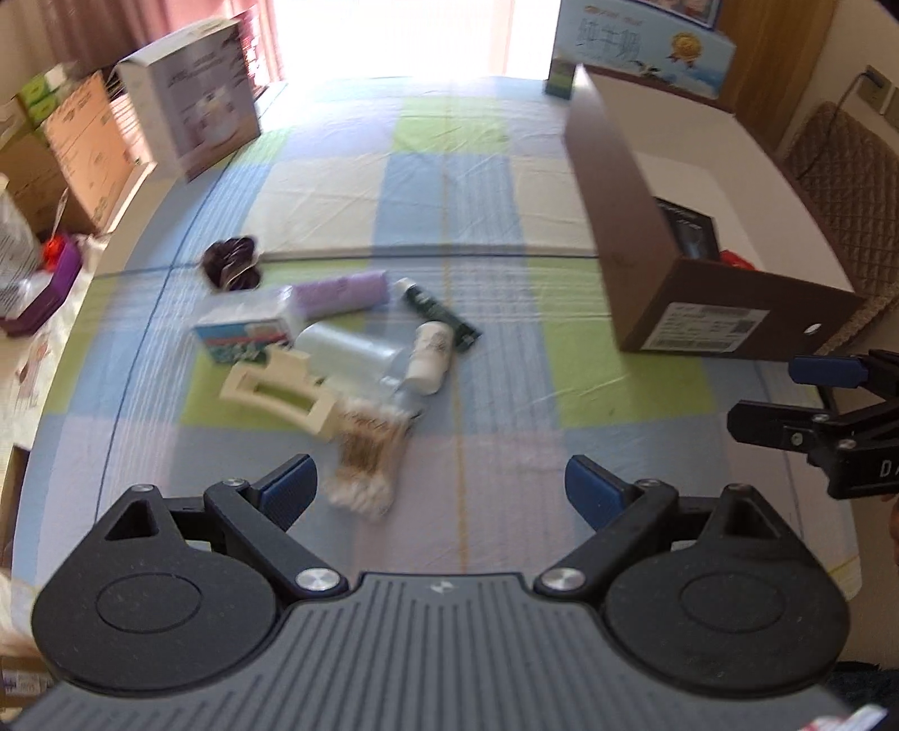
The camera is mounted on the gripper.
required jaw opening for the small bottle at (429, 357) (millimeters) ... 29
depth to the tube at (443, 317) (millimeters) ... 335
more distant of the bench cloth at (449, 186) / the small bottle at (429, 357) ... bench cloth
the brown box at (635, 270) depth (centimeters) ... 30.0
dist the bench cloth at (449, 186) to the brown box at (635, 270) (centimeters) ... 23.0
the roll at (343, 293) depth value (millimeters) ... 328
